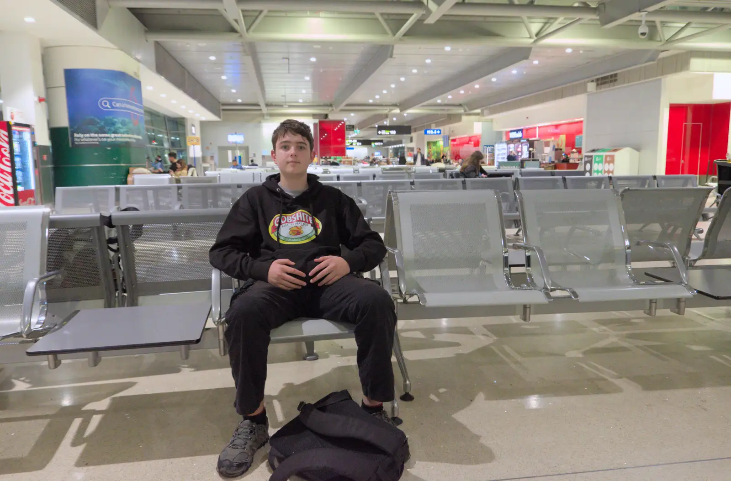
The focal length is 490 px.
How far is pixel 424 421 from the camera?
2.24m

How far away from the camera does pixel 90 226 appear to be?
2473mm

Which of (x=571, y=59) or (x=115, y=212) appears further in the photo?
(x=571, y=59)

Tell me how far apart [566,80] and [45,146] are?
635 inches

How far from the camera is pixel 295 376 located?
8.91ft

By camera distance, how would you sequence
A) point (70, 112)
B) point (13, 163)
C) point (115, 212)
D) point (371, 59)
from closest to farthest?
point (115, 212) → point (13, 163) → point (70, 112) → point (371, 59)

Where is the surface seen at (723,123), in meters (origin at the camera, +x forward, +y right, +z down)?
(16.03, 11.64, -3.81)

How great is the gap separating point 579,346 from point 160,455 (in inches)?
97.4

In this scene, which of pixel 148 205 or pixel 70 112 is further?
pixel 70 112

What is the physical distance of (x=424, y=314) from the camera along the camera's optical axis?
2574 millimetres

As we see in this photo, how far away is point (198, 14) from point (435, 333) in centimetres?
1018

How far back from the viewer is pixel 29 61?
28.8 ft

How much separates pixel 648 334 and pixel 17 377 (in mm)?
3912

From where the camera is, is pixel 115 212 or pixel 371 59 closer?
pixel 115 212

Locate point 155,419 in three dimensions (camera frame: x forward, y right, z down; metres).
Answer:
(2.29, -0.98, 0.83)

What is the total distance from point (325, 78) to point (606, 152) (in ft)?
33.2

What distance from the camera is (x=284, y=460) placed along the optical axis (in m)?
1.79

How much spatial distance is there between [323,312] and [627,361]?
1.91m

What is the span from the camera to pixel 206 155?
102 ft

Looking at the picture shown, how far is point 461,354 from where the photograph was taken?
3027mm

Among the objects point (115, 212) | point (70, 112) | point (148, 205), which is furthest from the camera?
point (70, 112)

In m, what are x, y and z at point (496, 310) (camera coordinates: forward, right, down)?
(2.45, 0.65, 0.35)

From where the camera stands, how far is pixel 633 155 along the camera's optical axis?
15836 millimetres
